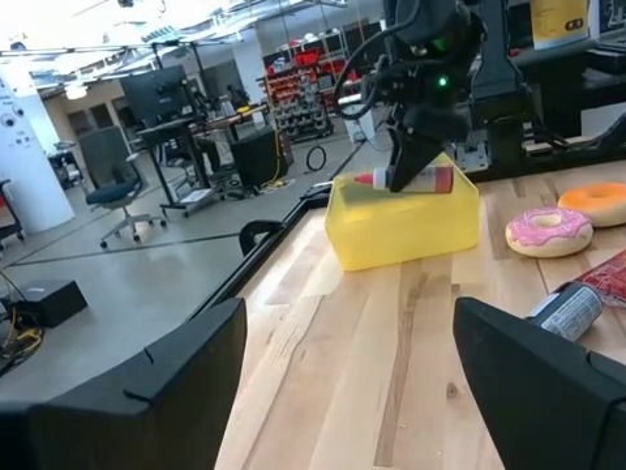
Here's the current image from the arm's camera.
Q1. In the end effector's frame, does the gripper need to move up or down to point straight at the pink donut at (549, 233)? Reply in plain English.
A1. In the tool frame, pointing straight at the pink donut at (549, 233) requires the gripper to move down.

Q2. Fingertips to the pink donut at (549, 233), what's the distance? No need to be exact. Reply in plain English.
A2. The pink donut at (549, 233) lies roughly 40 cm from the fingertips.

